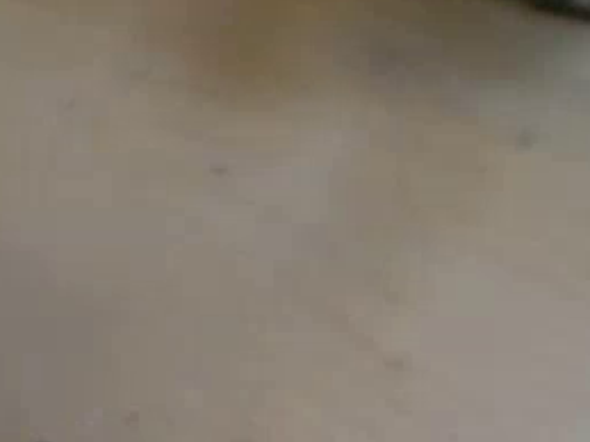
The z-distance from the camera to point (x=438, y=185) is 37 cm.
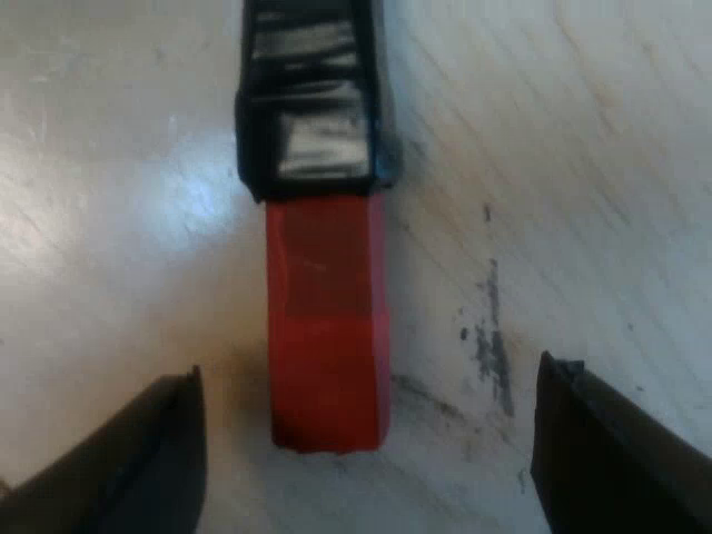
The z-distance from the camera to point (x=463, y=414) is 15 cm.
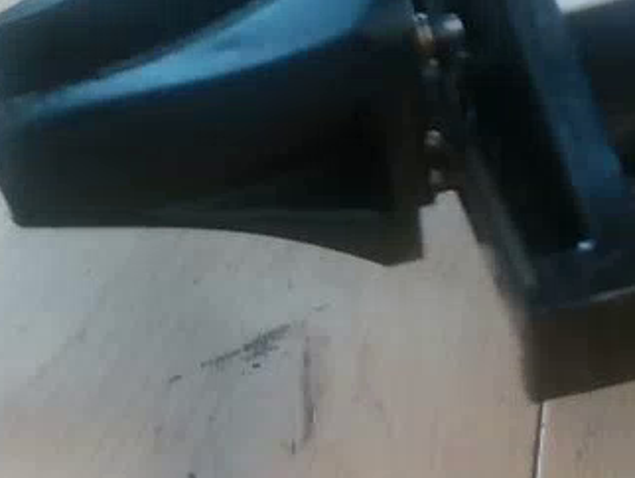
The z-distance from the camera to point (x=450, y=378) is 38 cm.
